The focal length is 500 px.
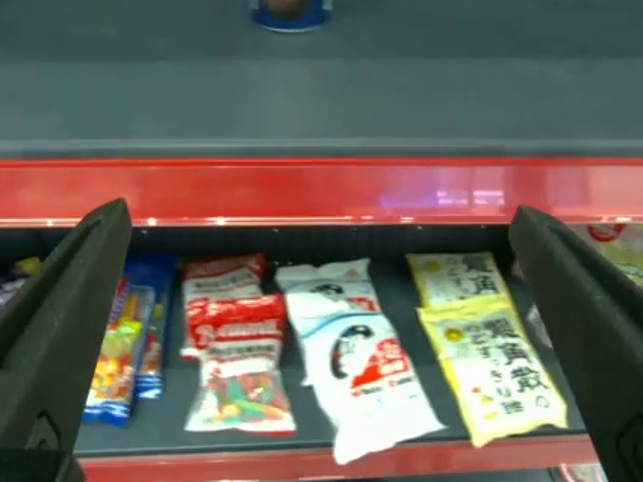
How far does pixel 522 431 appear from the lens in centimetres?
56.8

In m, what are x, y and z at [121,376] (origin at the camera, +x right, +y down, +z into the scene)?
(-0.228, 0.156, 0.552)

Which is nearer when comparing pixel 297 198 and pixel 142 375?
pixel 297 198

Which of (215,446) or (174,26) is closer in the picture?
(174,26)

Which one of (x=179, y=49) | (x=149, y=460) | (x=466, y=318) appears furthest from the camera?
(x=466, y=318)

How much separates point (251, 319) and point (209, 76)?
346 millimetres

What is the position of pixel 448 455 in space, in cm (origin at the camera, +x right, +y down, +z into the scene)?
(14.0, 23.9, 56.4)

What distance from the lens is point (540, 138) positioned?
0.297 meters

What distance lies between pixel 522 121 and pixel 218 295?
1.457ft

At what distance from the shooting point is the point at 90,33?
14.96 inches

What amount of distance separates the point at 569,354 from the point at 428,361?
0.542 m

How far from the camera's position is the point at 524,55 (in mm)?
382

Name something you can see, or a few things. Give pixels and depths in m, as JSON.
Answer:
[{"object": "snack bags", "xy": [342, 369], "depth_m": 0.573}]

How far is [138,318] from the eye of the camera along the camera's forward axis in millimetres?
604

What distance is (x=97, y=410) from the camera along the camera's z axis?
52.9cm

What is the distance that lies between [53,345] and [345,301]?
1.811 feet

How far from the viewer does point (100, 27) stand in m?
0.387

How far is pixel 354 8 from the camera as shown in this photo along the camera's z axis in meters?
0.431
